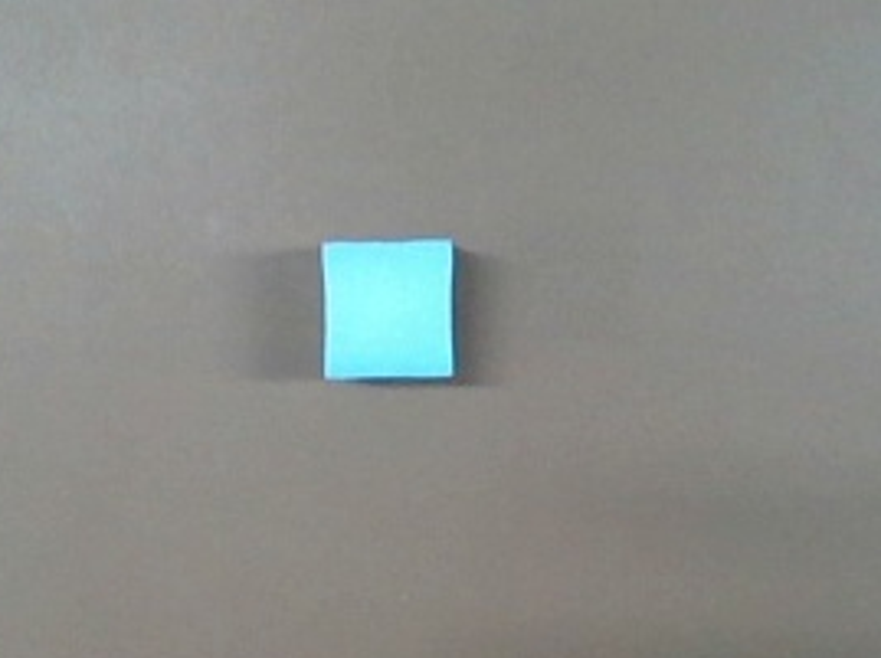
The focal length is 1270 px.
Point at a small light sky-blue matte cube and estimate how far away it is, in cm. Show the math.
Pixel: (388, 289)
Edge pixels: (388, 243), (388, 378)
Apparent size = 378 - 243 = 135 px
Physical size: about 6.0 cm
Depth = focal length * physical size / apparent size = 1270 * 6.0 / 135 = 56.4 cm
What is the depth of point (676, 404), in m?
0.636
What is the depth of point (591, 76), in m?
0.612
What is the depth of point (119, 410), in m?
0.646
